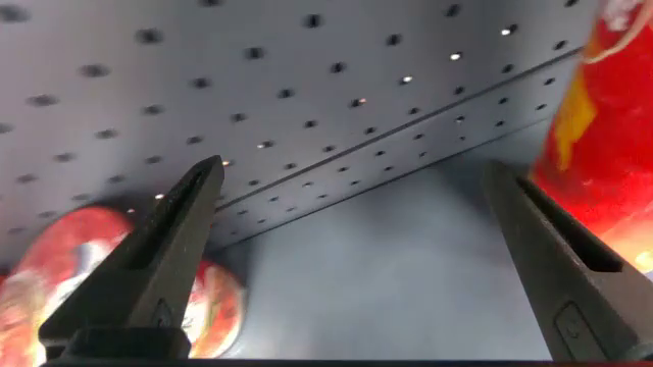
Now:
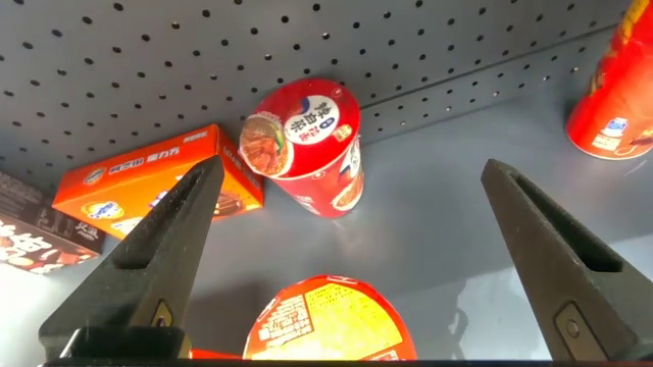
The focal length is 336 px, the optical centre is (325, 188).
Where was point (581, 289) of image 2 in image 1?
on the gripper
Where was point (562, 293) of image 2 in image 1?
on the gripper
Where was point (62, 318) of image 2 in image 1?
on the gripper
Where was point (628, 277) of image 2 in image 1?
on the gripper
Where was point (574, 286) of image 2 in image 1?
on the gripper
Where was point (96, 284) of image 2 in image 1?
on the gripper
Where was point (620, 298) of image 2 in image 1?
on the gripper
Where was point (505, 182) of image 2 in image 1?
on the gripper
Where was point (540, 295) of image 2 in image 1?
on the gripper
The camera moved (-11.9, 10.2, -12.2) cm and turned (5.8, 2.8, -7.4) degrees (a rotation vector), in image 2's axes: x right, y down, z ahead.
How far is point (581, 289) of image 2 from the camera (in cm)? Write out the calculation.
Match in image 1: it moves with the camera, so can't triangulate
Depth ≈ 7.6 cm
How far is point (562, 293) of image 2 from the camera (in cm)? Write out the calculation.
Match in image 1: it moves with the camera, so can't triangulate
Depth ≈ 8.2 cm
